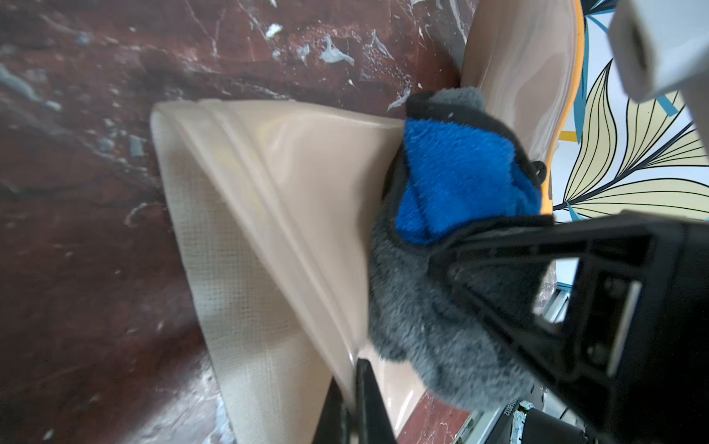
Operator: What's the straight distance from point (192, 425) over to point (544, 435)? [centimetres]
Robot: 36.6 cm
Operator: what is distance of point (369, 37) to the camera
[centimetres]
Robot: Point (369, 37) sits about 17.5 cm away.
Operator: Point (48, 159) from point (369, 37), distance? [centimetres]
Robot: ~17.1 cm
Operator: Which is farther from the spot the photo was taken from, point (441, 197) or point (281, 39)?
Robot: Point (281, 39) is deeper.
